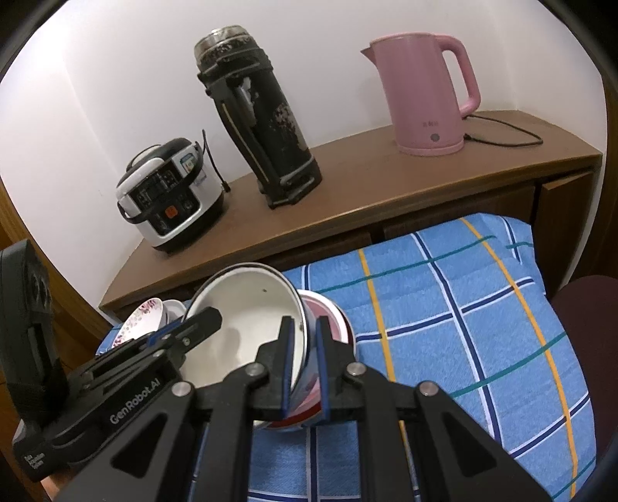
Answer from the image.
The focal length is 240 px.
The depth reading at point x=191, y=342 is 131 mm.
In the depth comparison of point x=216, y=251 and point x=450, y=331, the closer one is point x=450, y=331.
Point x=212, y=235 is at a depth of 431 mm.
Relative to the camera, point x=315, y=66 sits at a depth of 455 mm.
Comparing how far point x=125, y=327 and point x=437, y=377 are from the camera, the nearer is point x=437, y=377.
